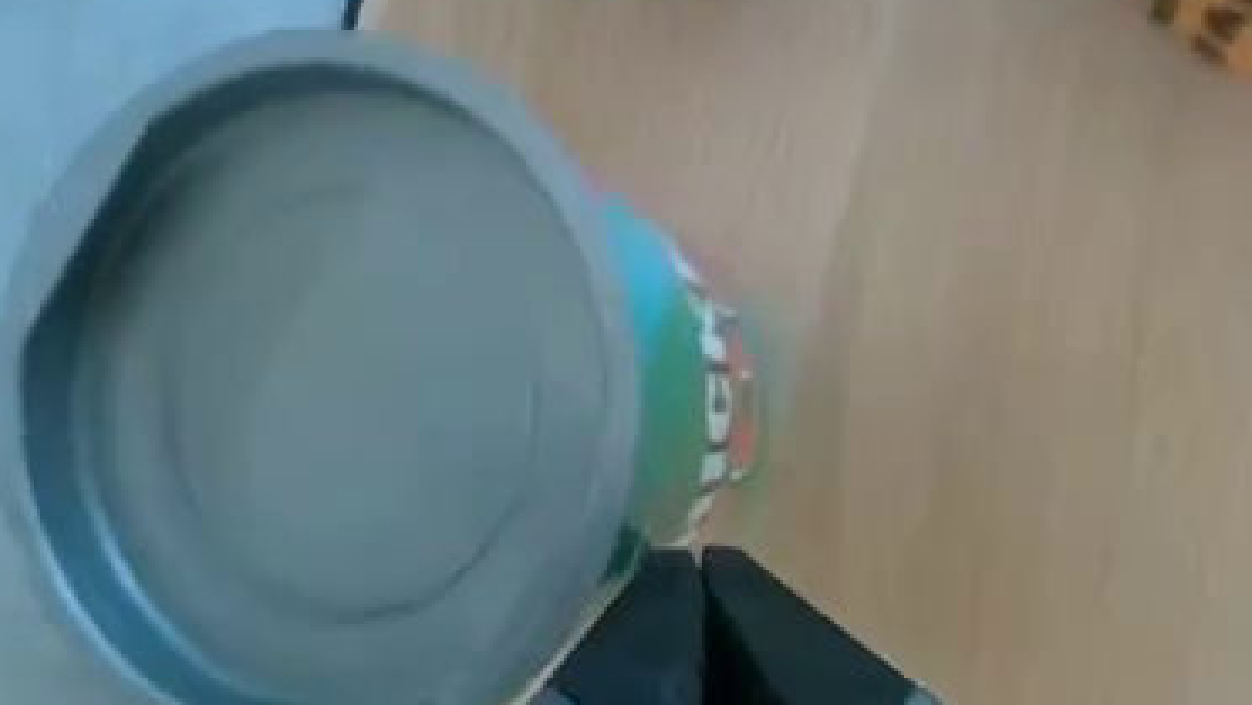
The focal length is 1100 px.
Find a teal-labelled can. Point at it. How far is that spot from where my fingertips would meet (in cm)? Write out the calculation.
Where the fingertips would meet: at (692, 597), depth ≈ 11.0 cm
Teal-labelled can: at (312, 463), depth ≈ 10.5 cm
Ahead = object depth - fingertip depth = 10.5 - 11.0 = -0.5 cm
Right of the fingertips ≈ -3.7 cm
Down from the fingertips ≈ -1.4 cm
Straight-line distance = √(ahead² + right² + down²) = √((-0.5)² + (-3.7)² + (-1.4)²) = 4.0 cm
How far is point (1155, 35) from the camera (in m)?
0.15
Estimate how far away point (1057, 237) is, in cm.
15.5
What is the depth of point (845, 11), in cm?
16.4
